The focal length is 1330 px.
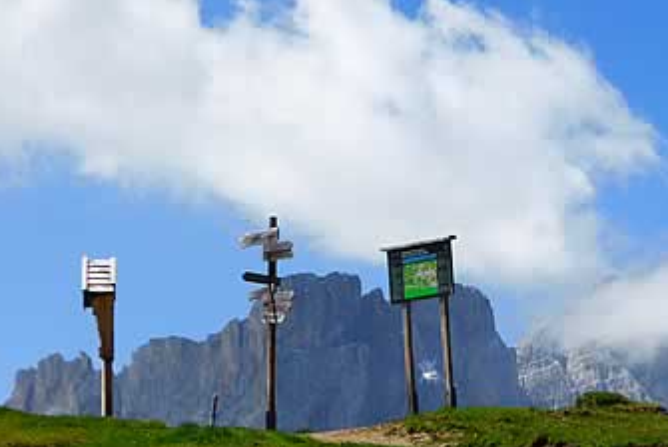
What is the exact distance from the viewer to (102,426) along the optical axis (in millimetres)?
37390

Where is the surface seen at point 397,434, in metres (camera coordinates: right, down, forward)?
(1.85, 6.13, 38.56)

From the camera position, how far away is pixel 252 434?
34.8 meters

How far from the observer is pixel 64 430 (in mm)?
36105

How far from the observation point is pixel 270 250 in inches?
2077

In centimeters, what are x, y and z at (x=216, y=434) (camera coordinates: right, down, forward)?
(-298, 535, 3400)

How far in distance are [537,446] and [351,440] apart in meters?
8.06

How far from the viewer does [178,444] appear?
32.7 m

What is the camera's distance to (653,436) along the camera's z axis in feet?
109

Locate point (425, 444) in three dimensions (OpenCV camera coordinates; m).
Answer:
(2.49, 6.00, 35.97)

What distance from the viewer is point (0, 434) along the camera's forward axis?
114ft

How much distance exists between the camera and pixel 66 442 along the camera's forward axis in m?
34.0

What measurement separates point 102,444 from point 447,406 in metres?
18.7

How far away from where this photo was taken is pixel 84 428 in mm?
36857
